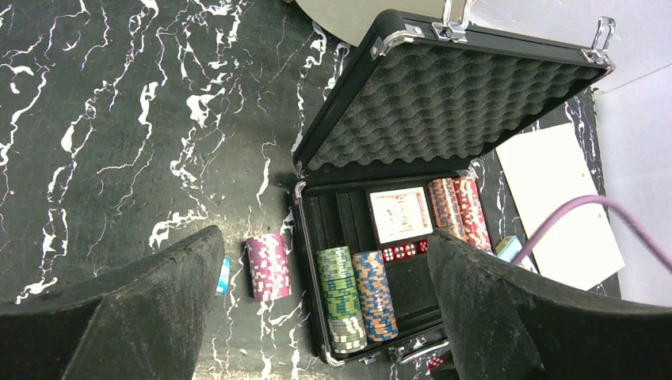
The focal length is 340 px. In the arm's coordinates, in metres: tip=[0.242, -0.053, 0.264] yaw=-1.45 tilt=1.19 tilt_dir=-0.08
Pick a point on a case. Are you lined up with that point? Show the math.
Case: pixel (446, 85)
Spot straight below the gripper: (222, 263)
Error right in the image ≈ 0.156 m
Error up in the image ≈ 0.156 m
Image right, in the arm's axes = (cos(yaw), sin(yaw)) = (cos(-1.45), sin(-1.45)) = (0.121, -0.993)
Image up, in the arm's axes = (-sin(yaw), cos(yaw)) = (0.993, 0.121)
Move = error right × image right + error up × image up = 0.156 × (0.121, -0.993) + 0.156 × (0.993, 0.121) = (0.174, -0.136) m
Goal = tip + move = (0.242, -0.053) + (0.174, -0.136) = (0.416, -0.189) m
Distance to move = √(0.174² + (-0.136)²) = 0.221 m
Lined up (within 0.02 m)? 0.221 ≥ 0.02, so no
